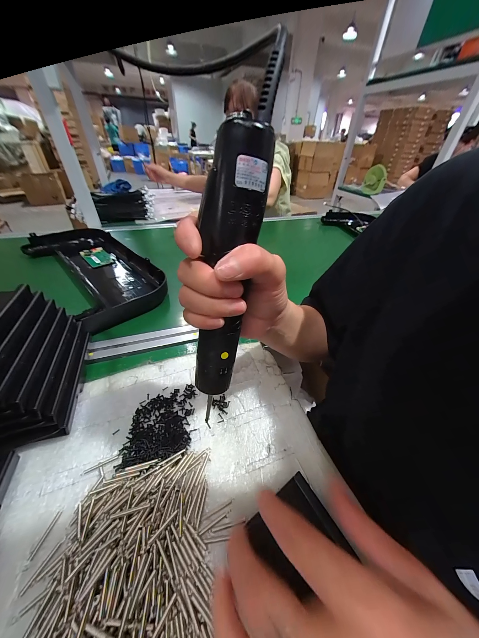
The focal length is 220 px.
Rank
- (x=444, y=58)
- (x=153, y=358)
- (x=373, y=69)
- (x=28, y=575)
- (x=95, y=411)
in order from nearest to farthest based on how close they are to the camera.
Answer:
(x=28, y=575) → (x=95, y=411) → (x=153, y=358) → (x=444, y=58) → (x=373, y=69)

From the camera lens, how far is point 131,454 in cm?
23.4

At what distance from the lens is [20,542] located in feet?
0.611

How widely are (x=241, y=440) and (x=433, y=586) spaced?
0.175 metres

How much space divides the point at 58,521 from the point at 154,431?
3.92 inches

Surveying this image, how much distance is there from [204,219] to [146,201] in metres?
0.932

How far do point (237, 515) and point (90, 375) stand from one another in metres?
0.267

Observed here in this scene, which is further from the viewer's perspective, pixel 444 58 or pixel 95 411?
pixel 444 58

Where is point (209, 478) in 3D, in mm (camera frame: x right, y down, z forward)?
(-31, 164, 226)

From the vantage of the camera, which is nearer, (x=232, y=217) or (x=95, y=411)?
(x=232, y=217)

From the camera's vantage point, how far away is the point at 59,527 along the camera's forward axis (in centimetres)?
19.3

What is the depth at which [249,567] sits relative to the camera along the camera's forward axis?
11.6cm

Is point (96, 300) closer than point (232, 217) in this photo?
No

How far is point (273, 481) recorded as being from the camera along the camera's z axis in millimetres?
224

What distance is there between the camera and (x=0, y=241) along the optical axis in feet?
2.161

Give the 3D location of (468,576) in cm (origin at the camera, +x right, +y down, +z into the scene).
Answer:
(15.2, 17.2, 14.6)

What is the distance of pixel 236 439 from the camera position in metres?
0.256

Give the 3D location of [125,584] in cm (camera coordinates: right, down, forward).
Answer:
(-8.4, 19.6, 16.2)

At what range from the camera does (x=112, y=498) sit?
201 millimetres

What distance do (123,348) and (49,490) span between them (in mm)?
195

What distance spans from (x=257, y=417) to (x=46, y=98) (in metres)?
0.899

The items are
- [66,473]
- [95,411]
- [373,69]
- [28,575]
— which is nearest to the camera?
[28,575]

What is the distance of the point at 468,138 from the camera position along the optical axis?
1479 mm
